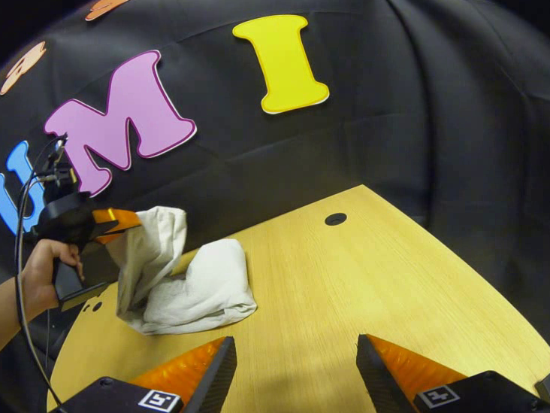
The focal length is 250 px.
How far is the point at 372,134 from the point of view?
0.622m

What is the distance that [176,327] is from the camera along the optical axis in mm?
420

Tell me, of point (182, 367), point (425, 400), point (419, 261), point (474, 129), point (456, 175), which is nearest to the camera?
point (425, 400)

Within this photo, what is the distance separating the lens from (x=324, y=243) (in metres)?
0.508

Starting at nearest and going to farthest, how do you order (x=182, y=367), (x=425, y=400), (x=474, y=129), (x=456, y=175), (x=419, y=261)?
1. (x=425, y=400)
2. (x=182, y=367)
3. (x=419, y=261)
4. (x=474, y=129)
5. (x=456, y=175)

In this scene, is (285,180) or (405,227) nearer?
(405,227)

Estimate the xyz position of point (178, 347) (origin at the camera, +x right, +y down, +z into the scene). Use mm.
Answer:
(-199, 303, 373)

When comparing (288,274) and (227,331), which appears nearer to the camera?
(227,331)

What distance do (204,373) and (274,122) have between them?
1.895 feet

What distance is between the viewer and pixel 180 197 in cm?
62.6

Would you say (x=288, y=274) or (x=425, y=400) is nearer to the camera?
(x=425, y=400)

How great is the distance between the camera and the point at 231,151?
586 millimetres

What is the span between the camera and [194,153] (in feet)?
1.848

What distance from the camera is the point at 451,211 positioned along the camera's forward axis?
1.950ft

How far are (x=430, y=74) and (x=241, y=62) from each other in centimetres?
47.8

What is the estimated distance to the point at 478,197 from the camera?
489 mm

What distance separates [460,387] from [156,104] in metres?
0.652

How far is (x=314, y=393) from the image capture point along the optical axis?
0.209 m

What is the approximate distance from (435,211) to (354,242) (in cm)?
41.4

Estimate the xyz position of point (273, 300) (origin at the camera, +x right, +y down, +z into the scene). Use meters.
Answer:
(-0.004, 0.191, 0.405)

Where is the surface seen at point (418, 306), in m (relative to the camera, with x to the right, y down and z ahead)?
(0.201, 0.153, 0.266)

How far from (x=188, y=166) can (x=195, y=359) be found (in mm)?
549

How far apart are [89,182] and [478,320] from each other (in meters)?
0.872
